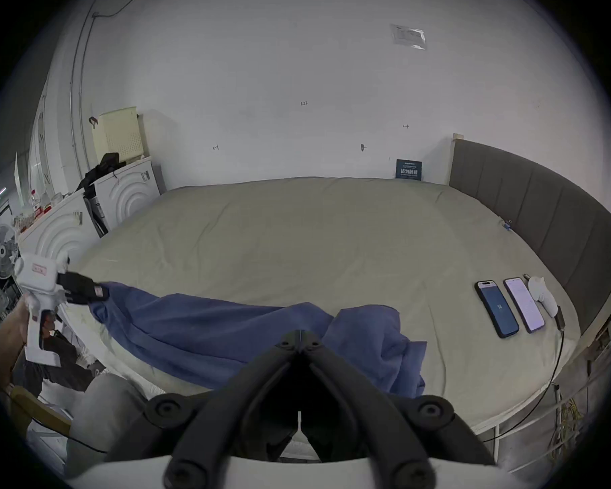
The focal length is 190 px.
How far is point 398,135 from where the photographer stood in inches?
36.82

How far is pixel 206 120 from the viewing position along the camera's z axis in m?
1.013

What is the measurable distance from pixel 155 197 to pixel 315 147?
128.6 cm

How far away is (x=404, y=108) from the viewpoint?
0.833 m

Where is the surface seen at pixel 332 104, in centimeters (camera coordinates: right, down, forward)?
(15.7, -80.1, 90.2)

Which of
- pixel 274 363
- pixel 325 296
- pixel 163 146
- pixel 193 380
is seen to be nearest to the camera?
pixel 274 363

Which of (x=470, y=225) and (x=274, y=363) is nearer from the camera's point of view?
(x=274, y=363)

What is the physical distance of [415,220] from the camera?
0.557 m

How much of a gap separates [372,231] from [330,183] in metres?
0.523

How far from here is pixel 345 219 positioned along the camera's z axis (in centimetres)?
58.7

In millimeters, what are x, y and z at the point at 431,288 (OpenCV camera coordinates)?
(257, 88, 330)

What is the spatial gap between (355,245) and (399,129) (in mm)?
922

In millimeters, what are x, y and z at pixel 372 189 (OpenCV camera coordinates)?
(311, -256, 835)

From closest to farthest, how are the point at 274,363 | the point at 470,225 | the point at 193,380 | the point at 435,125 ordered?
1. the point at 274,363
2. the point at 193,380
3. the point at 470,225
4. the point at 435,125

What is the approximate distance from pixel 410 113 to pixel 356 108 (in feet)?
1.071

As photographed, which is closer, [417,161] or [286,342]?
[286,342]

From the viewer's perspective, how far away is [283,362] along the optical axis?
2.88 inches

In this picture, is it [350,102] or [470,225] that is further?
[350,102]

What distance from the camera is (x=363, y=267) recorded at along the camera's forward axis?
399 mm

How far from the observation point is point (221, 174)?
1.226 metres

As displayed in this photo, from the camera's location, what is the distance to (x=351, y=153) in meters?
1.047

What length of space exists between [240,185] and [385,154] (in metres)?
0.897

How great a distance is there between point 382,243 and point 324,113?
2.942ft
